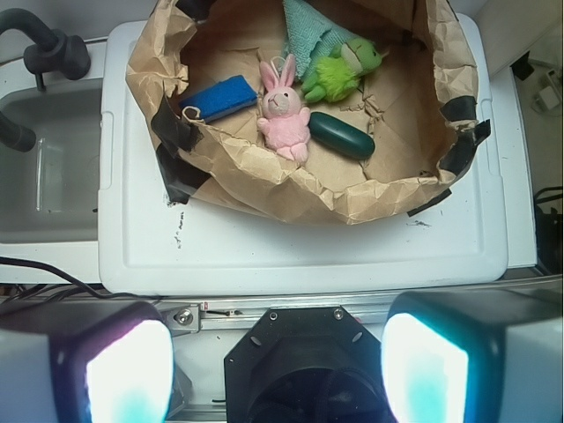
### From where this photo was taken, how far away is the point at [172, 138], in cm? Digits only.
18.4

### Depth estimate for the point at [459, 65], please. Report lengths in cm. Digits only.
18.3

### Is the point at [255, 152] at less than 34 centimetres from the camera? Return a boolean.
True

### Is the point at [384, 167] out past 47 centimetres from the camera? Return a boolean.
False

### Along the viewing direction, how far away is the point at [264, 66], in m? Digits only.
0.267

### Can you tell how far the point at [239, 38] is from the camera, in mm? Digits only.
279

